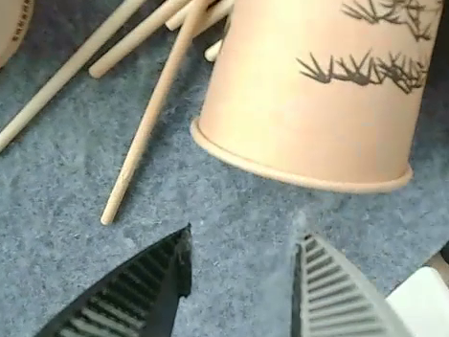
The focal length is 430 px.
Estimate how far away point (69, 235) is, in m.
0.22
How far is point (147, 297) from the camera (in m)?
0.10
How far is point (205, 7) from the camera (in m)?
0.17
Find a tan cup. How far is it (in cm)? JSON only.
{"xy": [313, 98], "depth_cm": 11.2}
